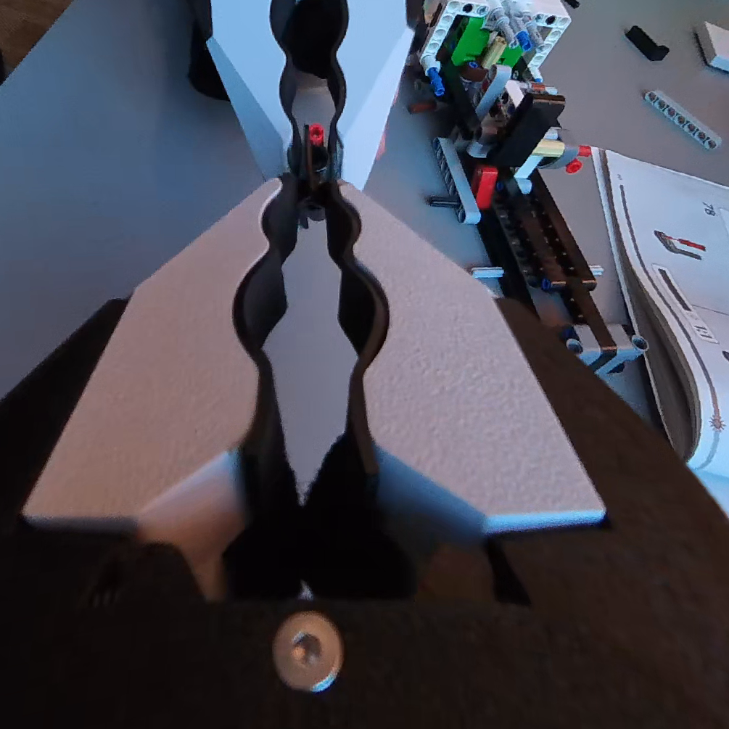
How much more depth does the red pin near <315, 133> have than the spot at pixel <727, 529>? (Unit: centimeters) -> approximately 8.8 centimeters
Give the depth of the spot at pixel <697, 236> relative to the camera. (Unit: centimeters) -> approximately 32.5 centimeters
camera distance: the spot at pixel <241, 13> less than the spot at pixel <656, 483>? -> no
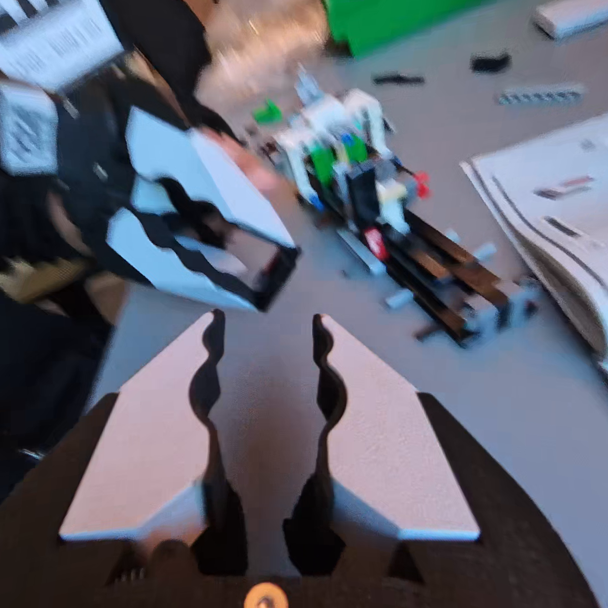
How much more depth does the spot at pixel <581, 121> have than the part-built lego truck near <355, 183>? (Unit: centimeters) -> approximately 7.9 centimeters
Give the depth of the spot at pixel <563, 217> relative to the camera. (Unit: centimeters) -> approximately 23.5 centimeters
camera distance: the spot at pixel <102, 53> less than the open instruction booklet near <592, 225>? -> no
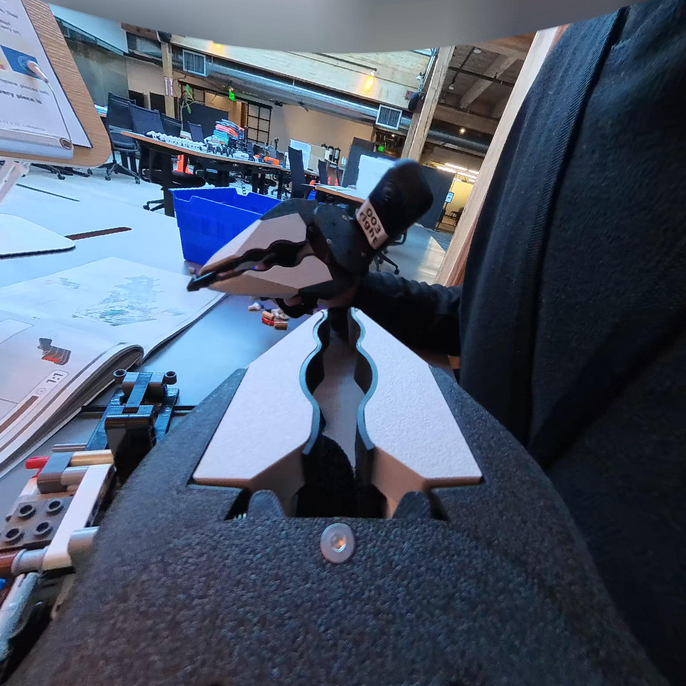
Give the depth of the grey table near <208, 345> relative to the camera. (Unit: centimeters) -> approximately 29.6 centimeters
camera distance: the spot at pixel <196, 329> less than the spot at pixel <138, 627>? -> no
